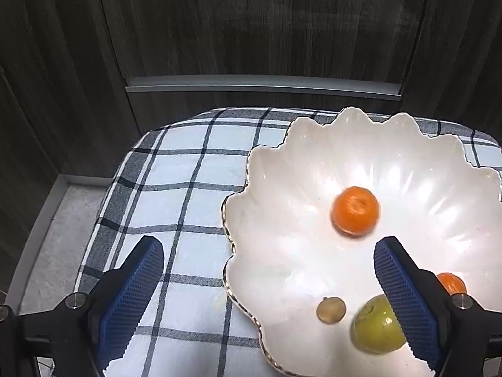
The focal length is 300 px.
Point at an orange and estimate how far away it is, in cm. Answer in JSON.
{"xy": [354, 210], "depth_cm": 26.5}
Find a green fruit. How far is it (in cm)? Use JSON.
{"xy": [375, 326], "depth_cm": 18.5}
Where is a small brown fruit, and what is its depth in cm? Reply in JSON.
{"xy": [331, 309], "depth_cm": 21.6}
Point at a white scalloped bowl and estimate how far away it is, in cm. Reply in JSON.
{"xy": [297, 257], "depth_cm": 26.7}
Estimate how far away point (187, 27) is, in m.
0.498
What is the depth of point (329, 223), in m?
0.292
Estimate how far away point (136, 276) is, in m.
0.083
